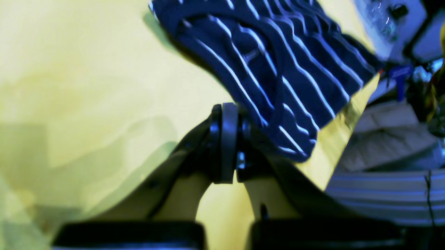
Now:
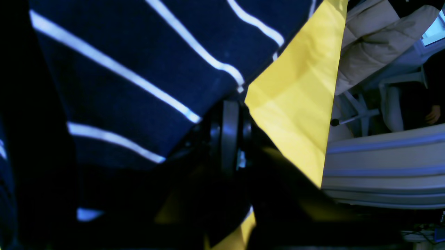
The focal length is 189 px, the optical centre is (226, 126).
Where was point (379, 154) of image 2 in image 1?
[363, 182]
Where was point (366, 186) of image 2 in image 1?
[353, 198]
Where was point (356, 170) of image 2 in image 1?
[349, 189]
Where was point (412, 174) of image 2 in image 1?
[379, 192]
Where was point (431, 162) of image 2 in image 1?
[390, 187]
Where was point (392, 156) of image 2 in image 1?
[370, 183]
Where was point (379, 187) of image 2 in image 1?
[360, 198]
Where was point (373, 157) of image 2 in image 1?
[360, 183]
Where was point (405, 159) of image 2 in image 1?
[377, 185]
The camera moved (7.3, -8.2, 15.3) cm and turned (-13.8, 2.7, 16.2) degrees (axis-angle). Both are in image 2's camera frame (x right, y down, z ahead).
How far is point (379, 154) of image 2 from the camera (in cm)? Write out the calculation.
In image 1: (363, 182)
Lens distortion: small
With the camera's turn undone = (363, 182) rotated by (13.8, -2.7, -16.2) degrees = (351, 98)
Parallax in y = 98 − 154 = -56 px
Pixels from centre = 98 − 126 = -28 px
Depth = (focal length × move down − pixels from centre × move ahead) / parallax = (189 × (-8.2) − (-28) × 15.3) / (-56) = (-1549.8 − (-428.4)) / (-56) = -1121.4 / (-56) = 20.0 cm
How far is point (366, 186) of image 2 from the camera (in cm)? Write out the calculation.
In image 1: (353, 198)
Lens distortion: small
With the camera's turn undone = (353, 198) rotated by (13.8, -2.7, -16.2) degrees = (344, 115)
Parallax in y = 115 − 186 = -71 px
Pixels from centre = 115 − 126 = -11 px
Depth = (focal length × move down − pixels from centre × move ahead) / parallax = (189 × (-8.2) − (-11) × 15.3) / (-71) = (-1549.8 − (-168.3)) / (-71) = -1381.5 / (-71) = 19.5 cm
